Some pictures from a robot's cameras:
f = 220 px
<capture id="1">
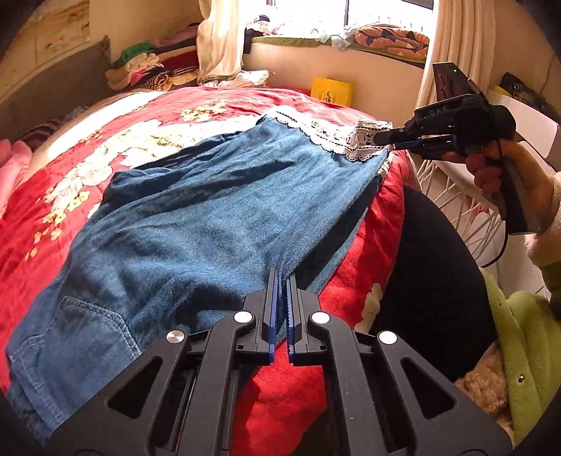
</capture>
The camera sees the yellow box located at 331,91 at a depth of 49 inches.
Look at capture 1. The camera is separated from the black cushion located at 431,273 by 7 inches.
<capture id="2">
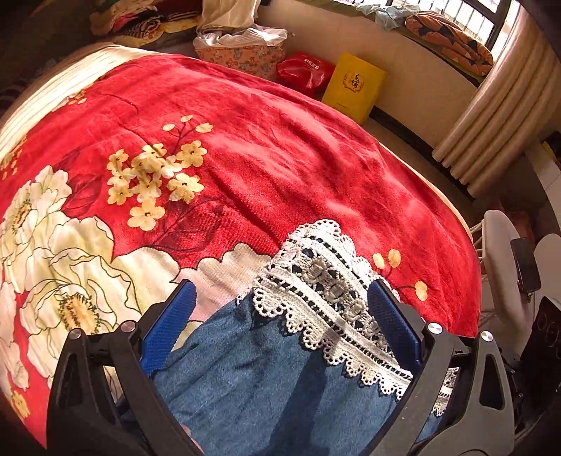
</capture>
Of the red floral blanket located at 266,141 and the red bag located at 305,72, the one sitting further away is the red bag.
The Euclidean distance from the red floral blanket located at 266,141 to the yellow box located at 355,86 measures 44 inches.
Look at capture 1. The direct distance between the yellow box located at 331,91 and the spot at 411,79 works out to 23 inches.
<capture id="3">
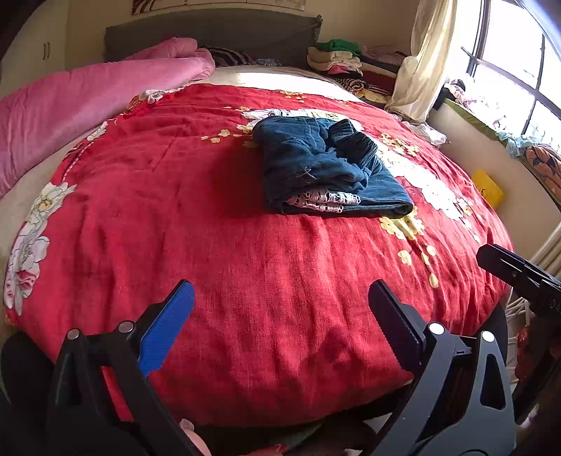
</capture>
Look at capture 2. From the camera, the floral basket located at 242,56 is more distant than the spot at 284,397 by 32 inches.
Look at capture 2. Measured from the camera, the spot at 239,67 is 38 inches away.
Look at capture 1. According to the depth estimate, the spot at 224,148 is 9 inches from the camera.
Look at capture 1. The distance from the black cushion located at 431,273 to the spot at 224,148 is 11 inches.
